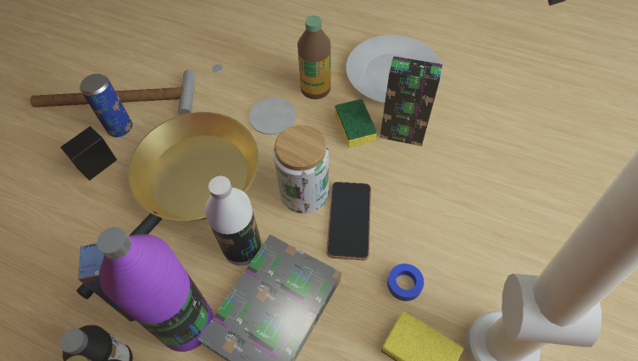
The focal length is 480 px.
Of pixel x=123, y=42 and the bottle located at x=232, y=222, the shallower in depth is the bottle located at x=232, y=222.
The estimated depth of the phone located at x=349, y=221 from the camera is 843 mm.
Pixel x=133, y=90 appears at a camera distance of 997 mm.
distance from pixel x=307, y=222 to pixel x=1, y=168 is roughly 616 mm
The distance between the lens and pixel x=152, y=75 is 1051 mm.
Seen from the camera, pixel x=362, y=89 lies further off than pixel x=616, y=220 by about 604 mm.
